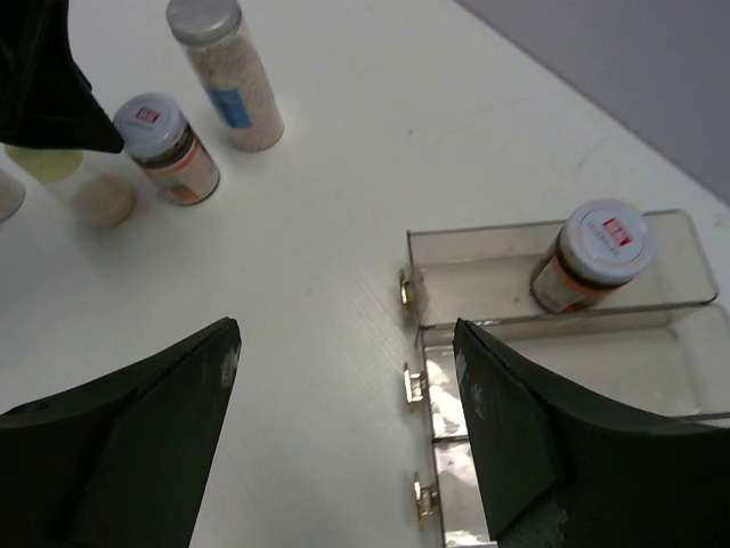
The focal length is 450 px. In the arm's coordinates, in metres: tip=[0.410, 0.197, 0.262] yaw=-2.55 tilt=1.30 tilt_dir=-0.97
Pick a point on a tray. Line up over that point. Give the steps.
Tray: pixel (470, 273)
Going straight down, the gripper lands at: (374, 418)
Offset right in the image ≈ 0.089 m
Offset up in the image ≈ 0.128 m
Image right, in the arm's axes = (cos(yaw), sin(yaw)) = (cos(-2.55), sin(-2.55)) = (-0.830, -0.558)
Image up, in the arm's axes = (-sin(yaw), cos(yaw)) = (0.558, -0.830)
Move = offset right × image right + offset up × image up = 0.089 × (-0.830, -0.558) + 0.128 × (0.558, -0.830) = (-0.002, -0.156) m
Target = tip + move = (0.410, 0.197) + (-0.002, -0.156) = (0.408, 0.041) m
Distance to move = √((-0.002)² + (-0.156)²) = 0.156 m
Lined up before the move (within 0.02 m)? 0.156 ≥ 0.02, so no
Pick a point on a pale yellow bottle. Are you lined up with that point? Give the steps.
Pale yellow bottle: pixel (103, 199)
Going straight down, the gripper lands at: (374, 418)
Offset right in the image ≈ -0.260 m
Offset up in the image ≈ 0.199 m
Image right, in the arm's axes = (cos(yaw), sin(yaw)) = (cos(-2.55), sin(-2.55)) = (-0.830, -0.558)
Image up, in the arm's axes = (-sin(yaw), cos(yaw)) = (0.558, -0.830)
Move = offset right × image right + offset up × image up = -0.260 × (-0.830, -0.558) + 0.199 × (0.558, -0.830) = (0.327, -0.020) m
Target = tip + move = (0.410, 0.197) + (0.327, -0.020) = (0.737, 0.177) m
Distance to move = √(0.327² + (-0.020)²) = 0.328 m
Lined up (within 0.02 m)? 0.328 ≥ 0.02, so no
